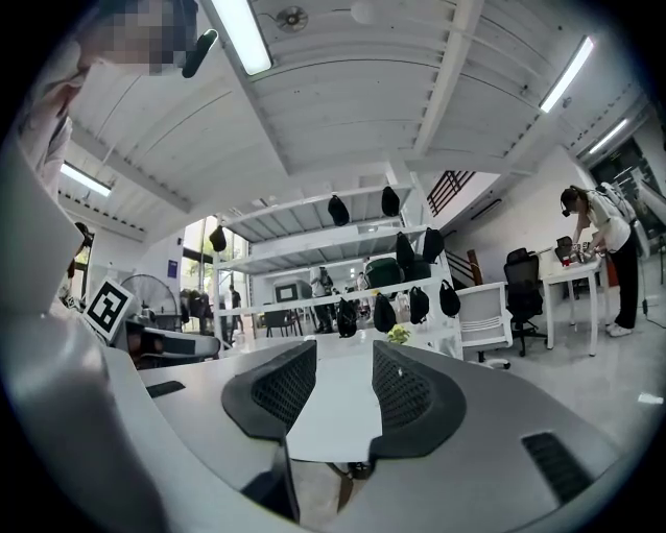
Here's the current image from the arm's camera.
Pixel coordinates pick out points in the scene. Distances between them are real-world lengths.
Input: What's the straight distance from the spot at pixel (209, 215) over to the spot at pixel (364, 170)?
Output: 259 cm or so.
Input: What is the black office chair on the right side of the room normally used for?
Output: sitting on
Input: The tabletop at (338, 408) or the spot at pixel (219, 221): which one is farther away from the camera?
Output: I think the spot at pixel (219, 221).
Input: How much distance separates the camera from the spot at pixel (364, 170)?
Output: Somewhere near 192 cm.
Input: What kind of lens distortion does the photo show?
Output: wide-angle fisheye distortion
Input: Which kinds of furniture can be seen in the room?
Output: chairs, tables and a shelving rack
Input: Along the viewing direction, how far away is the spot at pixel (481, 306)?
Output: Close to 93 cm.
